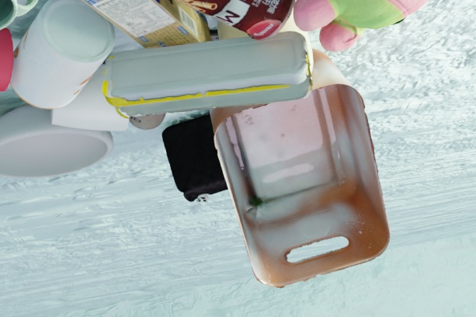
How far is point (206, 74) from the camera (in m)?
0.686
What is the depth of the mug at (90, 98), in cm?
87.0
